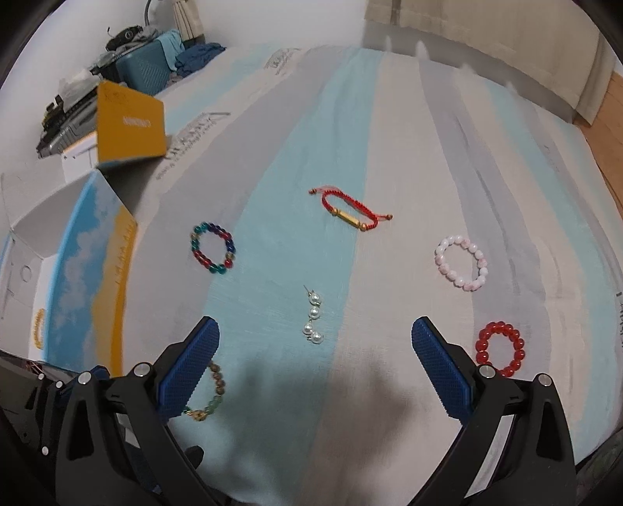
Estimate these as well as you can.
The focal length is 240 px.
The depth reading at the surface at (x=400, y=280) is 246 mm.
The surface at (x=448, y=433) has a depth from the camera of 160 mm.
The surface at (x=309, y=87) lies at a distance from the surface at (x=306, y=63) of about 258 mm.
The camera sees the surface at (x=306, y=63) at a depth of 666 mm.
